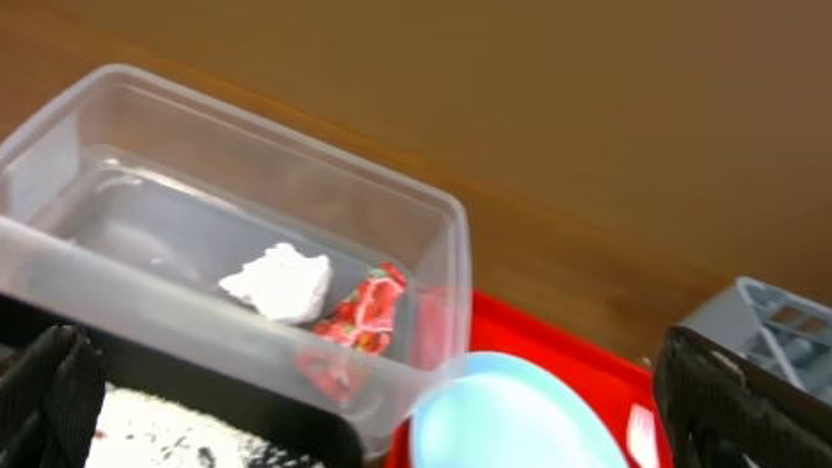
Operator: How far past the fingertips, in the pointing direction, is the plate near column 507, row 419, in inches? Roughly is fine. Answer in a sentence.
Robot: Along where the gripper points, the separation between its tips and the plate near column 507, row 419 is 10 in.
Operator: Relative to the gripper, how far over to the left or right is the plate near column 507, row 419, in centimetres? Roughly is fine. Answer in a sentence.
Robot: To be in line with the plate near column 507, row 419, the fingertips should slide 10 cm right.
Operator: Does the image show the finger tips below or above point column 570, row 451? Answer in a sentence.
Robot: In the image, the finger tips are above point column 570, row 451.
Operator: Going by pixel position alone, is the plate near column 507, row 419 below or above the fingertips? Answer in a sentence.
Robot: The plate near column 507, row 419 appears below the fingertips in the image.
